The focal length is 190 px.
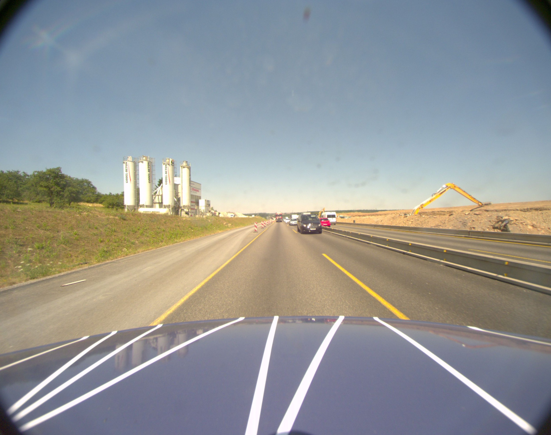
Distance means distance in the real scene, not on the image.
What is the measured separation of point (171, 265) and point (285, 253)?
186 inches

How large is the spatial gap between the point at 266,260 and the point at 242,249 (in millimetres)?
3284

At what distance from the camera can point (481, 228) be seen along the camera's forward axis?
16144mm

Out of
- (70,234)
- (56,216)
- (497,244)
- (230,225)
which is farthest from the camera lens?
(230,225)

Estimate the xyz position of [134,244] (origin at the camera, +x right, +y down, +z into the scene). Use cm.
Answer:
(-1013, 177, 1380)

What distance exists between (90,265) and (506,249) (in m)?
18.2

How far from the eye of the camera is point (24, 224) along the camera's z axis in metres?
9.80

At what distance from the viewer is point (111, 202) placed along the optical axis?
209ft

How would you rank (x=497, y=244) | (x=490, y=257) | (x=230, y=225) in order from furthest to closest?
(x=230, y=225) → (x=497, y=244) → (x=490, y=257)

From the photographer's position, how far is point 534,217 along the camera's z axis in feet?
95.9

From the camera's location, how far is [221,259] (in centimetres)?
816

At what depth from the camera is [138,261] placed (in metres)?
8.36

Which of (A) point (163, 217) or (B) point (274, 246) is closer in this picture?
(B) point (274, 246)

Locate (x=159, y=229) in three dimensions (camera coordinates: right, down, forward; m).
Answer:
(-11.34, 0.98, 18.76)

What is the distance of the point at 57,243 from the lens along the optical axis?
9.76m

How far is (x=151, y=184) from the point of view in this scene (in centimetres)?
5331

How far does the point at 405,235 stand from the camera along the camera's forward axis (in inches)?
600

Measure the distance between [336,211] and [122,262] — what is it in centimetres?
3318

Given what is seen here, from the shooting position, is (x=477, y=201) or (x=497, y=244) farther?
(x=477, y=201)

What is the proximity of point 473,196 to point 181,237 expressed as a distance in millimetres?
54283

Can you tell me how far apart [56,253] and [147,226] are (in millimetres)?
8693

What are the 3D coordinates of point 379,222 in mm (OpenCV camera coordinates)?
(17779, 408, 33312)

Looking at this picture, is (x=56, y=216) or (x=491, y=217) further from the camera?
(x=491, y=217)
